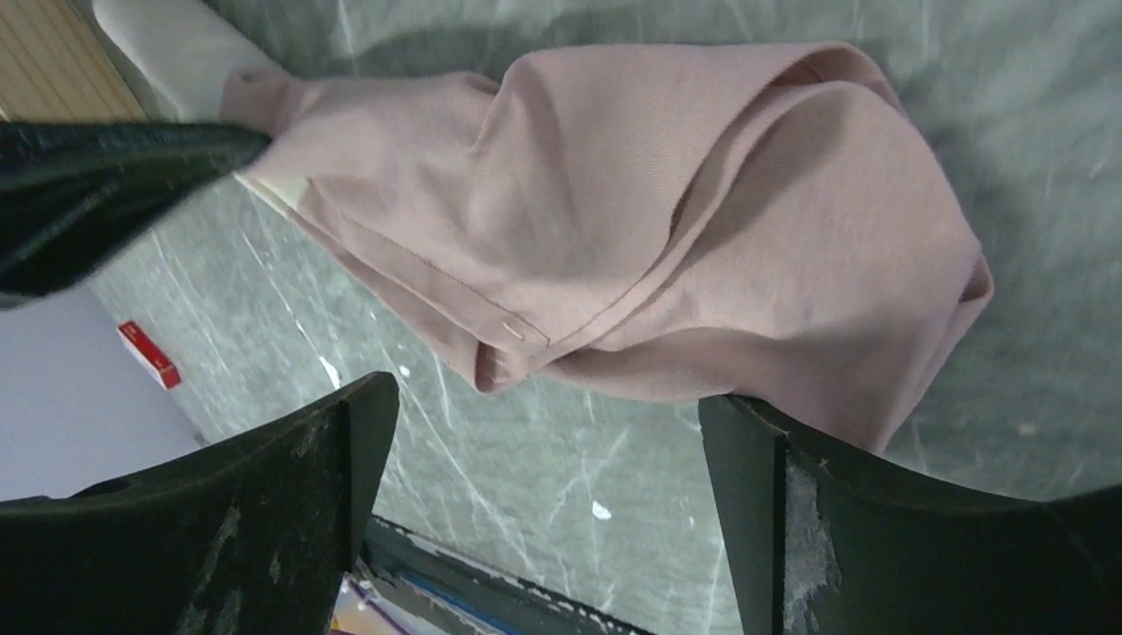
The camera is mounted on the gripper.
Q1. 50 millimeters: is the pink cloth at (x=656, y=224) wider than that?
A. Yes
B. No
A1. A. Yes

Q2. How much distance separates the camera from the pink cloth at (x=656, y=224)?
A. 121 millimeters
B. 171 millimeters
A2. A. 121 millimeters

